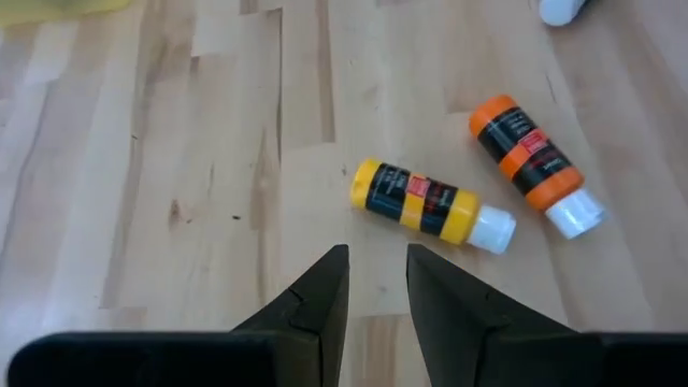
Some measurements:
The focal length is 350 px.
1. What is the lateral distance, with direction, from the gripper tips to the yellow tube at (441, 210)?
0.045 meters to the right
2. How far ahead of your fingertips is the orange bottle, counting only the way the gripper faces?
0.107 meters
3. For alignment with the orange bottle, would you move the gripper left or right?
right
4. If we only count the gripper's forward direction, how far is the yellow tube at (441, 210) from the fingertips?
0.095 meters
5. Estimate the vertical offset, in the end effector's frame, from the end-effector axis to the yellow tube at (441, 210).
0.023 meters down
